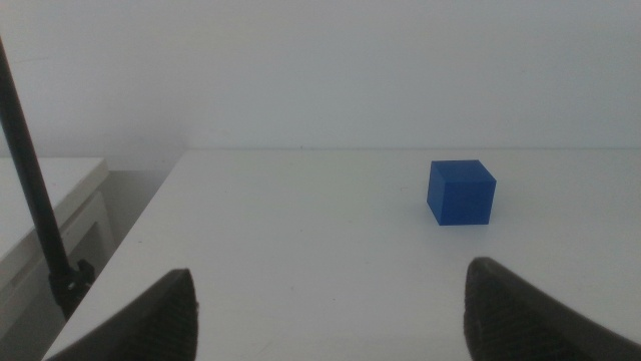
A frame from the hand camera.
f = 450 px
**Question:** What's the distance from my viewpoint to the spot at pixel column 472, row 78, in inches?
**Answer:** Roughly 23.6 inches

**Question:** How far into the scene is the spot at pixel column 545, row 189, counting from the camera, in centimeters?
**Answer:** Roughly 53.5 centimeters

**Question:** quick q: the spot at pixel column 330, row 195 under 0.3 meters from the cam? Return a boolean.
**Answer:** False

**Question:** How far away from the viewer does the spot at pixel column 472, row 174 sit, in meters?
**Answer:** Roughly 0.452 meters

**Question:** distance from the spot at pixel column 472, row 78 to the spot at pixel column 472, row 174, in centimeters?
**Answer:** Roughly 20.2 centimeters

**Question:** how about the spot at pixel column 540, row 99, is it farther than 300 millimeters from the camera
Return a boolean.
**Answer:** True

